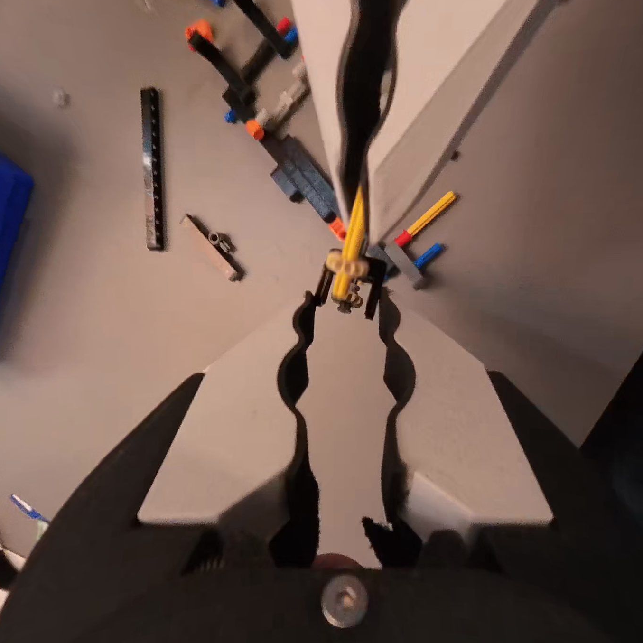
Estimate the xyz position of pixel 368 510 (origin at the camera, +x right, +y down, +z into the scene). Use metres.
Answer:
(0.032, 0.125, 0.244)

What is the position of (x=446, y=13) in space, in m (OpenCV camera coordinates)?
(0.024, -0.056, 0.071)

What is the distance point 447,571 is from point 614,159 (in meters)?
0.209

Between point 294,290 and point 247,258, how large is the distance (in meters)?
0.039

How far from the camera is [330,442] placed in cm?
24.9

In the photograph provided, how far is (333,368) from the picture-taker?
242 mm

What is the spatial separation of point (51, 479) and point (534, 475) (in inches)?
16.37

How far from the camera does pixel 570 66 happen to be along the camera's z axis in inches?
7.07

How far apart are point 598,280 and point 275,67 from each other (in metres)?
0.216

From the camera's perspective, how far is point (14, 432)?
0.363 meters

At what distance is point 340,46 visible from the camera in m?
0.087

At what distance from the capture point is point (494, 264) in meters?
0.201

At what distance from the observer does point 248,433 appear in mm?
78

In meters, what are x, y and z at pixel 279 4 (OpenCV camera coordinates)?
(-0.022, -0.181, 0.230)

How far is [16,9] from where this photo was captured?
0.303 meters

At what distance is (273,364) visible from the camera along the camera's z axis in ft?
0.317

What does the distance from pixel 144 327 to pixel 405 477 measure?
0.886 feet
